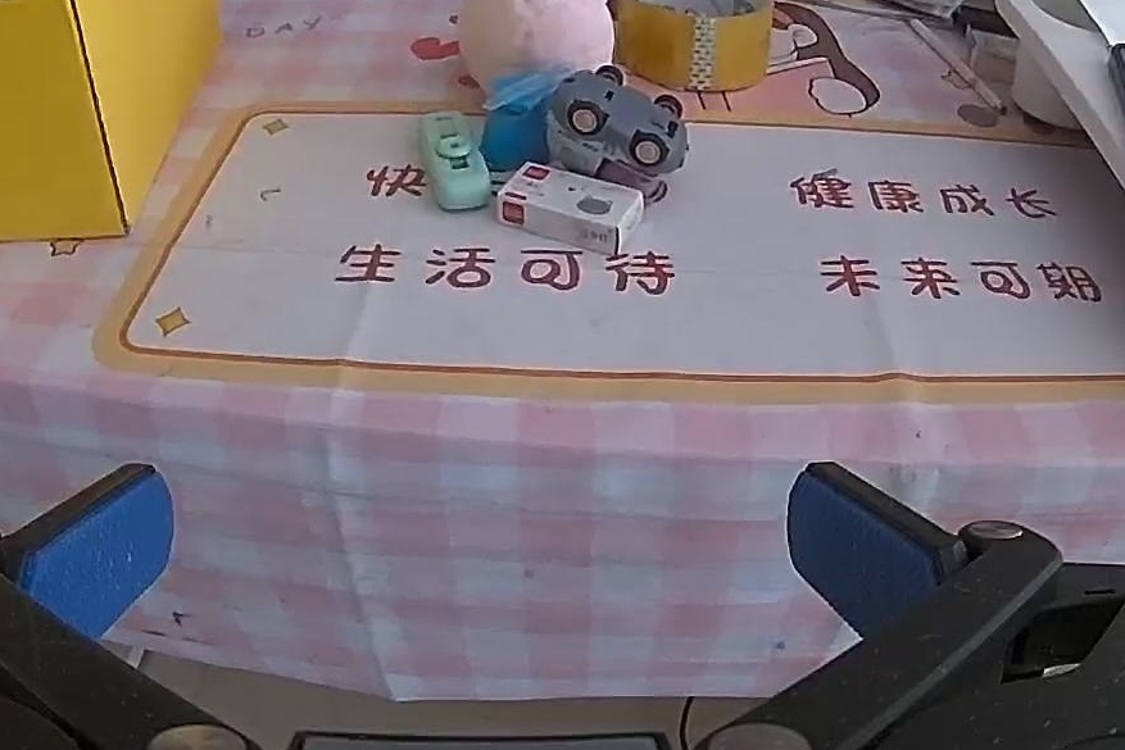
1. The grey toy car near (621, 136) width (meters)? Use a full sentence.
The width across the grey toy car near (621, 136) works out to 0.04 meters.
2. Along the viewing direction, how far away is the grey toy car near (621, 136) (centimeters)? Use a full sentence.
The range from the camera to the grey toy car near (621, 136) is 40 centimeters.
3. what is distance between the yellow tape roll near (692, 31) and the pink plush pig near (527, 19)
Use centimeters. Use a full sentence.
As the crow flies, the yellow tape roll near (692, 31) to the pink plush pig near (527, 19) is 10 centimeters.
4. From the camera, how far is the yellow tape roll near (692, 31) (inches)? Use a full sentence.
From the viewpoint of this photo, the yellow tape roll near (692, 31) is 19 inches away.
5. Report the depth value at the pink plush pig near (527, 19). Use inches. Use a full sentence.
The pink plush pig near (527, 19) has a depth from the camera of 17 inches.
